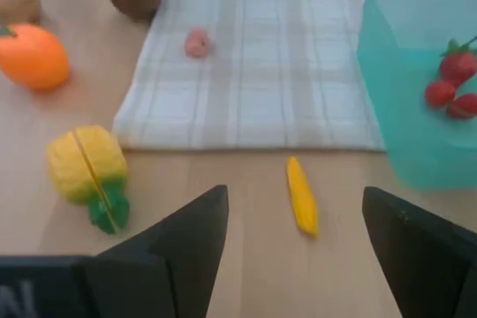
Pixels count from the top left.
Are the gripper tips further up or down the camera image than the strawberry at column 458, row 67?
down

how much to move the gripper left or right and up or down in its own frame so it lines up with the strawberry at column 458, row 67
right by 0.170 meters and up by 0.041 meters

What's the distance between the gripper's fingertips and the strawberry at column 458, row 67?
approx. 0.254 meters

